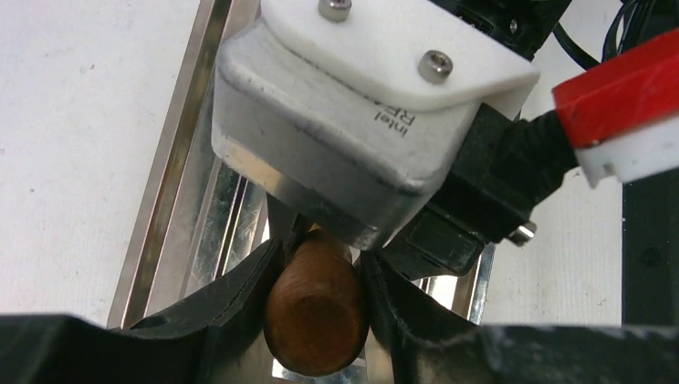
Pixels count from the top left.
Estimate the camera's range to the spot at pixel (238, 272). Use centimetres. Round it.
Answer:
Approximately 11 cm.
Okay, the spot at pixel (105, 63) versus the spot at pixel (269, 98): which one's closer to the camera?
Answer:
The spot at pixel (269, 98).
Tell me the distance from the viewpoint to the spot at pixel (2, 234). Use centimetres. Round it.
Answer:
Approximately 29 cm.
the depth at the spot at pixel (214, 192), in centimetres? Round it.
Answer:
Approximately 30 cm.
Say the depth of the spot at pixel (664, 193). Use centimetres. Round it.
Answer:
Approximately 31 cm.
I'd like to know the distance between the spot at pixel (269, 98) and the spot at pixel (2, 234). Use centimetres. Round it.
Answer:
Approximately 33 cm.
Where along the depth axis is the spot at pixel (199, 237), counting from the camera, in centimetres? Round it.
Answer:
Approximately 29 cm.
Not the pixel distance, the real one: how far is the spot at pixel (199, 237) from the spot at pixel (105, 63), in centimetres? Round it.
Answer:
Approximately 16 cm.
